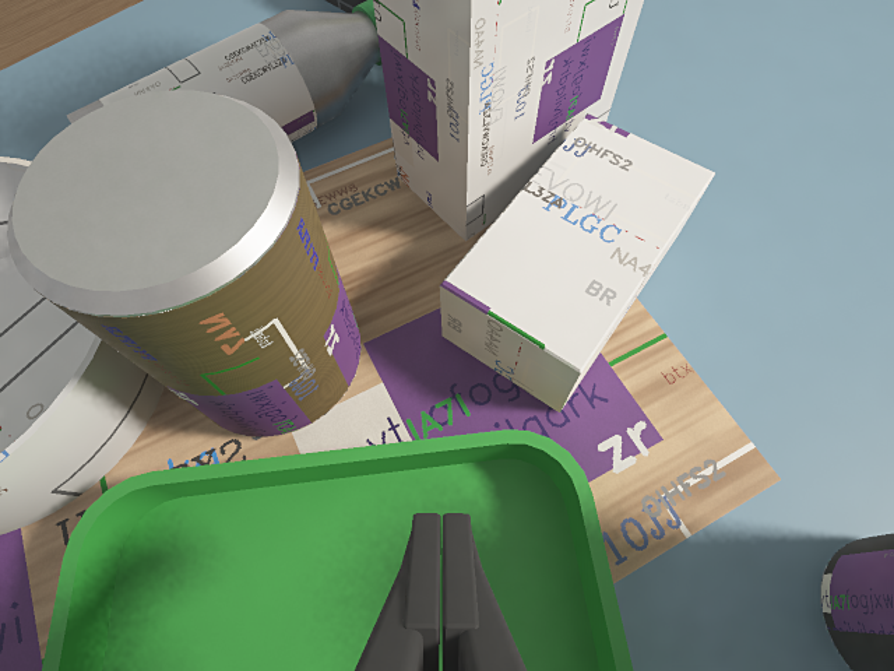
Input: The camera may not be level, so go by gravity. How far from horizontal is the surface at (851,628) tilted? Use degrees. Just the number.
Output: 90
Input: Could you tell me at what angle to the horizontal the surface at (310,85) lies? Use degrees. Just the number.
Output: 68
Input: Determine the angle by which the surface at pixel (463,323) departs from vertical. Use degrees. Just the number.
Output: 0
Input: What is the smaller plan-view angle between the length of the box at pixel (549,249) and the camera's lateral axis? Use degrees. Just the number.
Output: 54
